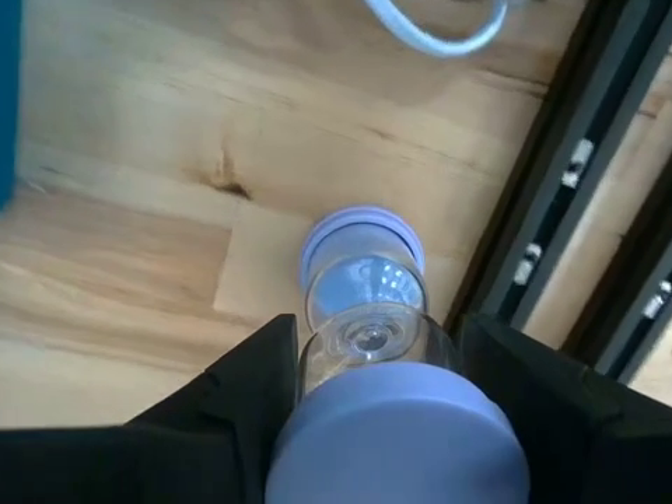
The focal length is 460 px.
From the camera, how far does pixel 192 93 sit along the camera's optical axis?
14.5cm

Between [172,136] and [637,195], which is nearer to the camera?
[172,136]

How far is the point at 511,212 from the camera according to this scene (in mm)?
163

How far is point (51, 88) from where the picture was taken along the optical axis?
0.14 meters

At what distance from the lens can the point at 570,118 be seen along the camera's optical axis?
0.471 feet

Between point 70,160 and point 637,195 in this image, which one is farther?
point 637,195

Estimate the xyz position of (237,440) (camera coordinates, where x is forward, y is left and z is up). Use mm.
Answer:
(61, 13, -25)

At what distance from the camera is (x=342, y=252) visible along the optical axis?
0.460 ft

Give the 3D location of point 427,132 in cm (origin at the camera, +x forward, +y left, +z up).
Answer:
(15.6, -3.2, 4.1)

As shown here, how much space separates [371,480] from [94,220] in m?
0.14

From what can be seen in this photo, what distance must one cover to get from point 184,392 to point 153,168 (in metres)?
0.11

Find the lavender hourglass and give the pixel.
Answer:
(364, 315)

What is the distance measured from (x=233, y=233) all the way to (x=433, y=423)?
0.12 metres

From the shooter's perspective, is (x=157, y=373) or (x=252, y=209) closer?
(x=252, y=209)

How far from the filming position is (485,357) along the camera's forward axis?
9.0 centimetres

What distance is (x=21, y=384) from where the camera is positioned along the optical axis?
18.2 cm

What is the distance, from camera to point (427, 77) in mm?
149

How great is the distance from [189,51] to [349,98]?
0.05 meters
